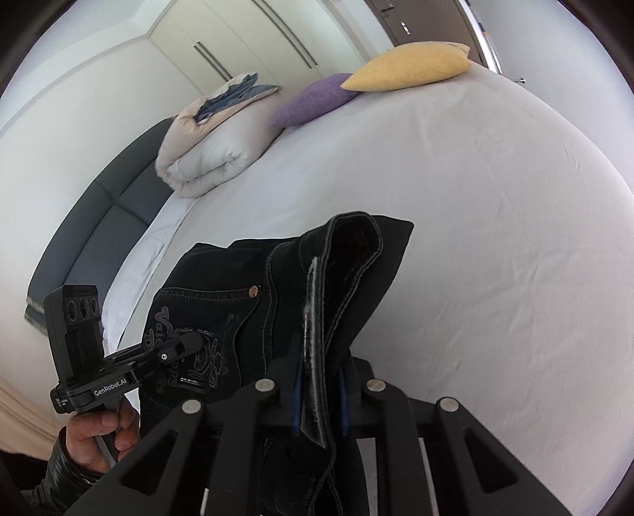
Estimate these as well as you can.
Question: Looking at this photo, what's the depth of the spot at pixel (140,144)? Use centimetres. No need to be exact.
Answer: 136 centimetres

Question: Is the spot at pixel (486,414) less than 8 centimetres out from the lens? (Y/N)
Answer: N

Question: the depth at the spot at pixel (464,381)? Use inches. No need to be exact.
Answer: 6 inches

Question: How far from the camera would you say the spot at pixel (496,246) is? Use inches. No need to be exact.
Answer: 8 inches

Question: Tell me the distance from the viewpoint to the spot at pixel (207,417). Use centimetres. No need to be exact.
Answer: 6 centimetres

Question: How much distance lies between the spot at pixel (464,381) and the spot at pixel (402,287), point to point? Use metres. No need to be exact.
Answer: 0.11 metres

